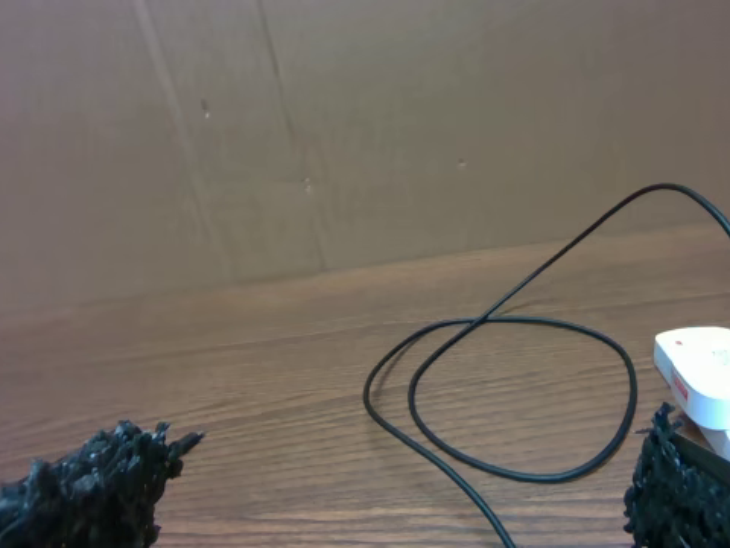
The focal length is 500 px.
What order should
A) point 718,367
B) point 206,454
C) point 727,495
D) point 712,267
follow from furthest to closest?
point 712,267 > point 206,454 > point 718,367 > point 727,495

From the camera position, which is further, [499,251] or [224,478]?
[499,251]

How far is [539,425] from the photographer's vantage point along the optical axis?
338mm

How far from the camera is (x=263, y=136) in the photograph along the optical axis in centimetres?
61.2

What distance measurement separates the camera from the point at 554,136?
558mm

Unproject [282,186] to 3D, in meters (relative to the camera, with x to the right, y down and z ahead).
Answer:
(-0.103, -0.111, 0.634)

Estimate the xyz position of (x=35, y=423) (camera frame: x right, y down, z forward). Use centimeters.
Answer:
(-31.0, 14.2, 48.8)

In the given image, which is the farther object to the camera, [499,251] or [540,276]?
[499,251]

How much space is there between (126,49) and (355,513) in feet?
1.866

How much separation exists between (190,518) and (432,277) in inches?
13.90

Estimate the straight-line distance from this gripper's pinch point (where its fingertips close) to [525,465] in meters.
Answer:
0.254

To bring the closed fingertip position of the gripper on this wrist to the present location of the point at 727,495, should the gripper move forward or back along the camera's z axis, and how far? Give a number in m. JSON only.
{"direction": "back", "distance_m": 0.029}

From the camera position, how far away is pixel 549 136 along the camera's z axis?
55.9cm

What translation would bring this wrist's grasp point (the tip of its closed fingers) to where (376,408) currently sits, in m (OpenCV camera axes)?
(0.003, 0.073, 0.301)

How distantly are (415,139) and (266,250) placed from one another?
248mm

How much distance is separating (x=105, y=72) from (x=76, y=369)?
34.9 cm

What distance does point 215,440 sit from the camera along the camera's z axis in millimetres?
405

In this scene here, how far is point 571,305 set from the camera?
0.463 metres

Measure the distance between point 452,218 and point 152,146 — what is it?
1.269 feet

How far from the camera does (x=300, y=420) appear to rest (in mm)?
403

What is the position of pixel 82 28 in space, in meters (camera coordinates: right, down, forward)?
(-0.324, -0.284, 0.590)

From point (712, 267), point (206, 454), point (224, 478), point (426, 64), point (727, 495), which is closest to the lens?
point (727, 495)

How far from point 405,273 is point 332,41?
280 mm

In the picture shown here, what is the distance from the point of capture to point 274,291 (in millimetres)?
647

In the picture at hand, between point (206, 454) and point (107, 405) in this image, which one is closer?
point (206, 454)

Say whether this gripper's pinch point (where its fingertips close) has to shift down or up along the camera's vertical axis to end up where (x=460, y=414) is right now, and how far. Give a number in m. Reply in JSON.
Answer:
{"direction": "down", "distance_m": 0.071}

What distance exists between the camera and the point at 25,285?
755 mm
